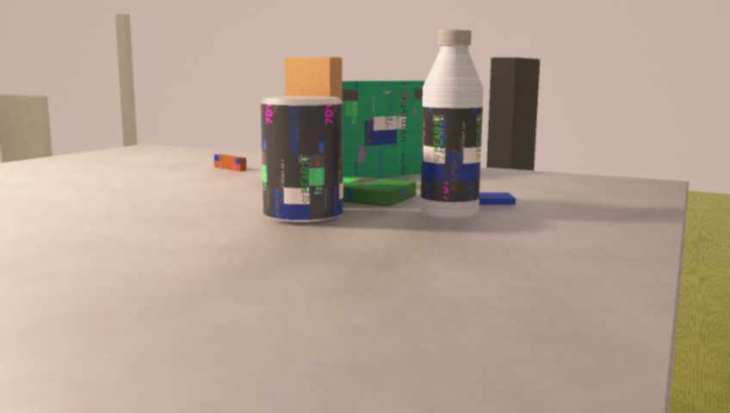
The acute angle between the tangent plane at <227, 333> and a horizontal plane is 0 deg.
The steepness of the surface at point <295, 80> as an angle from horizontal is 90 deg.
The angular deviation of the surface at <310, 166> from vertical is 0 deg.
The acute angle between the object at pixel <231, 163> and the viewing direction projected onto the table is 48 deg.
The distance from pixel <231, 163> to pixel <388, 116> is 22.5 cm.
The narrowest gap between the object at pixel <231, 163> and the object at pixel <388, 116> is 12.8 cm.
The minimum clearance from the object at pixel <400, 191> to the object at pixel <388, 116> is 4.3 cm.
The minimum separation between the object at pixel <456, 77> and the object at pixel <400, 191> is 3.3 cm.
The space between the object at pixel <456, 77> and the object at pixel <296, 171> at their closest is 7.6 cm.
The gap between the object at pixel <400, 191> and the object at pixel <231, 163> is 19.3 cm.
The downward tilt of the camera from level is 11 deg.
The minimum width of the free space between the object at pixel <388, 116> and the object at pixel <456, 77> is 17.7 cm.
